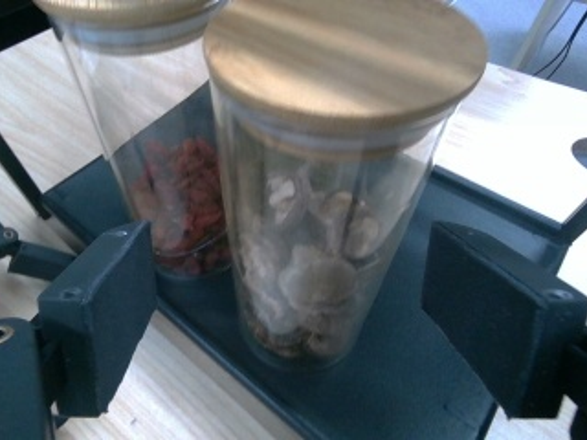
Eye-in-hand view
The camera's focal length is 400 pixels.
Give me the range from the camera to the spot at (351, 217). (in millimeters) ~112 millimeters
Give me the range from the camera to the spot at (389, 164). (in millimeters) ~96 millimeters
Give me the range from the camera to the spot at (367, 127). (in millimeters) ~83 millimeters
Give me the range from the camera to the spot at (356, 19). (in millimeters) ~107 millimeters
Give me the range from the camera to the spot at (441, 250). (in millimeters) ~94 millimeters
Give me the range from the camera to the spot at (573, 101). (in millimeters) ~379 millimeters
